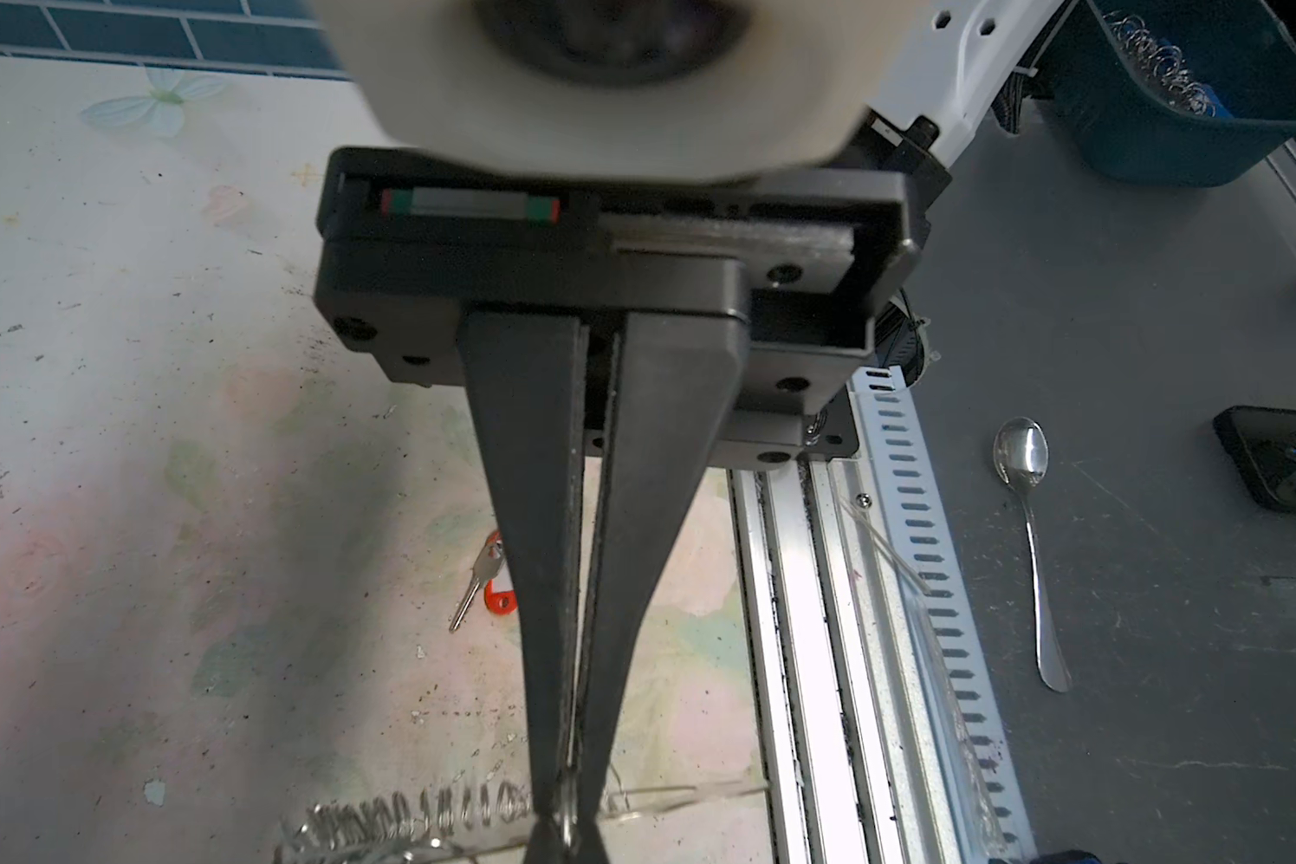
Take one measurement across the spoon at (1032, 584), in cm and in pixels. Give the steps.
Physical size ~ 15.5 cm
Edge pixels: (1017, 419), (1042, 679)
Apparent size = sqrt((1042 - 1017)**2 + (679 - 419)**2) = 261 px
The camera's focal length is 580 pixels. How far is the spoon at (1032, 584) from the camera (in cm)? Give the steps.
Distance from the camera = focal length * physical size / apparent size = 580 * 15.5 / 261 = 34.4 cm
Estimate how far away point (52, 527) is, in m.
0.326
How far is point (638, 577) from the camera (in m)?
0.094
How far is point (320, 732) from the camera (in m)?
0.293
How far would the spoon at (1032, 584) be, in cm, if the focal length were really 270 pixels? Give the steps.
Distance from the camera = focal length * physical size / apparent size = 270 * 15.5 / 261 = 16.0 cm
